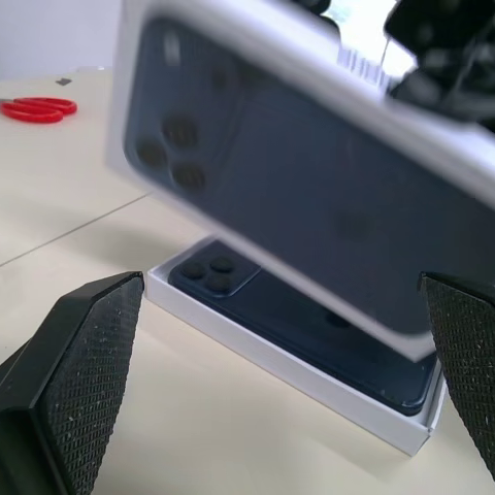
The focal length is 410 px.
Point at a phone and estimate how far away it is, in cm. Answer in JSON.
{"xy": [227, 283], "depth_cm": 22.6}
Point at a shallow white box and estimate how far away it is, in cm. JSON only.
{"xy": [399, 430], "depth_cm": 18.0}
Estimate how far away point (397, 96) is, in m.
0.12
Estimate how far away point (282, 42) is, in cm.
12.2
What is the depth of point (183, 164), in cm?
16.2
